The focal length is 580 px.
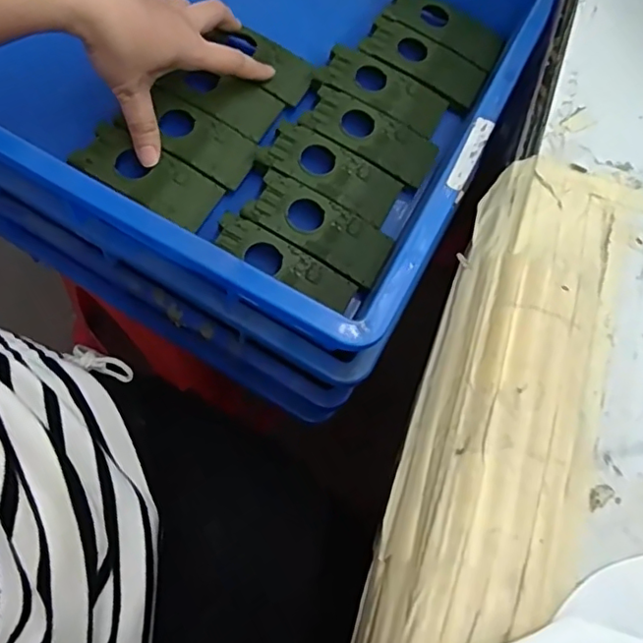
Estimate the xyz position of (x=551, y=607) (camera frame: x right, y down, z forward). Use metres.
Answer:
(0.094, 0.117, 0.260)

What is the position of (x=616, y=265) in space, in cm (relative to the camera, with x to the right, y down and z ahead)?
(16.0, -3.2, 33.3)

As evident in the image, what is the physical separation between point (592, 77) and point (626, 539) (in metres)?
0.28

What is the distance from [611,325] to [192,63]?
0.991 ft

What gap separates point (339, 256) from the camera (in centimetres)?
40.1

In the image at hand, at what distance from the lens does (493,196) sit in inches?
14.26

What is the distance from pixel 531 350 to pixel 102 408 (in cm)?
26.0

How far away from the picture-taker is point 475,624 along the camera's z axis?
253 mm

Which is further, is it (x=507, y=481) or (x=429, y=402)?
(x=429, y=402)

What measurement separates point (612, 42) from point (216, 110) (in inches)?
11.06

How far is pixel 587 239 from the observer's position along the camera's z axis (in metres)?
0.34

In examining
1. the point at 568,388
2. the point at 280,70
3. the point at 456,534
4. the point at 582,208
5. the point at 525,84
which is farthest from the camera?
the point at 280,70

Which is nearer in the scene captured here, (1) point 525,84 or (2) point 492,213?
(2) point 492,213

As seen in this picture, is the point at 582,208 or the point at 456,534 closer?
the point at 456,534

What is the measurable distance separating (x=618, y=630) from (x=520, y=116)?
11.52 inches

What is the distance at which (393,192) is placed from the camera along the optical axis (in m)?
0.43

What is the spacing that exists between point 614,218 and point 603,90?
100 millimetres

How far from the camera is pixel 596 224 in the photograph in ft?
1.12

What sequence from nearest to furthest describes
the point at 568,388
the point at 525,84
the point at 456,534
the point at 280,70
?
the point at 456,534, the point at 568,388, the point at 525,84, the point at 280,70

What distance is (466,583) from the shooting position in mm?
257

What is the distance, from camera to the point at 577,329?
12.15 inches

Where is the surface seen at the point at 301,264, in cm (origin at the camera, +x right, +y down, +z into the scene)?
(-1.5, -3.9, 39.3)

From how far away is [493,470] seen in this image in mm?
276
